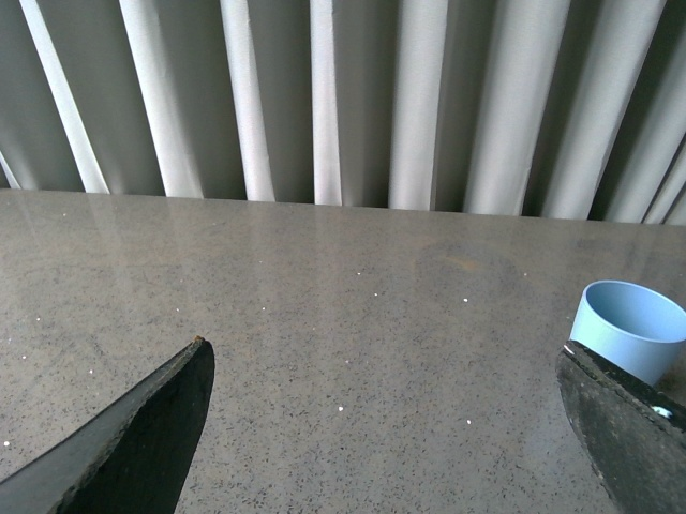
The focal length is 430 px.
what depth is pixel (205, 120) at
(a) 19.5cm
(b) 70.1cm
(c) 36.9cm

b

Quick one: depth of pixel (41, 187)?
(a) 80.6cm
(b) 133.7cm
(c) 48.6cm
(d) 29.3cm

a

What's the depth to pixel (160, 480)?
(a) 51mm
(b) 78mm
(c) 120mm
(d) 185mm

b

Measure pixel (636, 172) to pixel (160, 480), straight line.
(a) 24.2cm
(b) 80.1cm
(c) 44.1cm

b

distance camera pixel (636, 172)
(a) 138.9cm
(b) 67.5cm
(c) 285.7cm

b

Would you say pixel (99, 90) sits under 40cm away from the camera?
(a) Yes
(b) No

b

